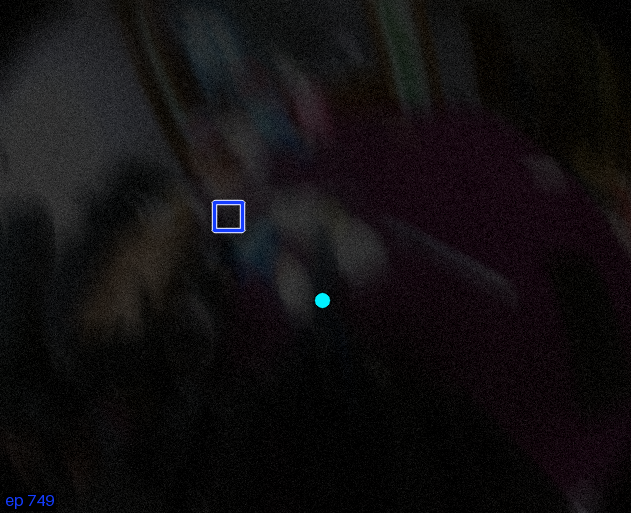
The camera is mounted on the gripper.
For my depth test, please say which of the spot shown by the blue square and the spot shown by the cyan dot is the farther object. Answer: the spot shown by the blue square
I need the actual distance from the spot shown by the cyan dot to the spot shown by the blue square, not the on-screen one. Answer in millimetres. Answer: 308mm
